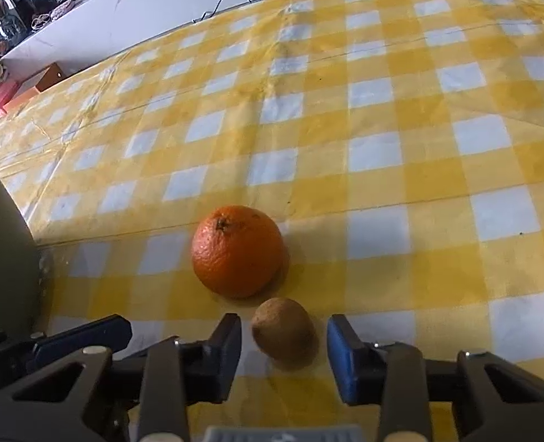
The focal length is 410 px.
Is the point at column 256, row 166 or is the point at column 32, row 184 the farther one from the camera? The point at column 32, row 184
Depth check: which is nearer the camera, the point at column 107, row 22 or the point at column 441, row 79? The point at column 441, row 79
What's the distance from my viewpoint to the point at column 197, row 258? 19.2 cm
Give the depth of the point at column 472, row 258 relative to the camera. 16.8 cm
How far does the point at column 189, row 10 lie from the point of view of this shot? 155.5 cm
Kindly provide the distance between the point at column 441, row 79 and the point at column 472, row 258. 13.5 cm
